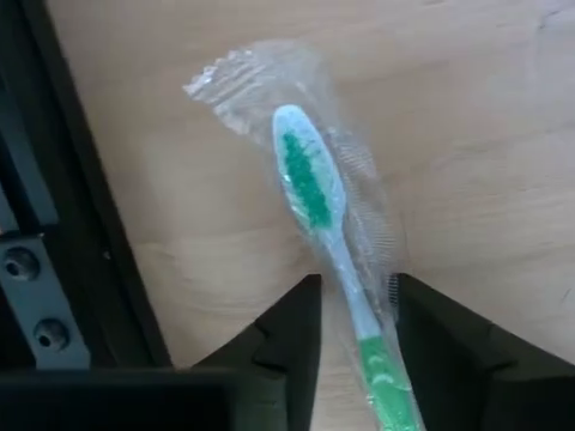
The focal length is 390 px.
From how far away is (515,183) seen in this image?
3.38 inches

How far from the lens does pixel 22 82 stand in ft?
0.290

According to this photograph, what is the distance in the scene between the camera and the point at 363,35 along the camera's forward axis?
0.084 meters

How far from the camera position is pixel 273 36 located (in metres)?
0.088

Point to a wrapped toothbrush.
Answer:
[337, 271]

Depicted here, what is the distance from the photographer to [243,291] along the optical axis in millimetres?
108

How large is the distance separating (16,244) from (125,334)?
0.033 m

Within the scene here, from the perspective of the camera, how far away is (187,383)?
0.036 metres

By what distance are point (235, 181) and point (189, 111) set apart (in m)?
0.019

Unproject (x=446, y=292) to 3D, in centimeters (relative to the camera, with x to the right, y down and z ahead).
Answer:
(4.2, 2.0, 9.9)

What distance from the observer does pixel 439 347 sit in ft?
0.237

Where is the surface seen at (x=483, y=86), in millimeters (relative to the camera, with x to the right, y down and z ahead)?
(43, -28, 81)

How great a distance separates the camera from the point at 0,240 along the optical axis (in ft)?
0.308

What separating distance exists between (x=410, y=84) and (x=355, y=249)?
0.041 m
